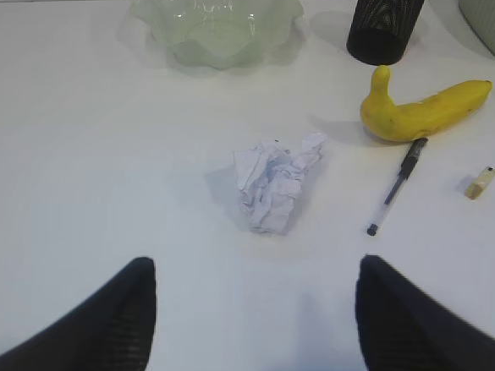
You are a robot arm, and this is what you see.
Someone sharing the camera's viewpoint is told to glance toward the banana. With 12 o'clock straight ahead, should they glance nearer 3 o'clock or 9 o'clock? 3 o'clock
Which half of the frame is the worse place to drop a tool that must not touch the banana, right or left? right
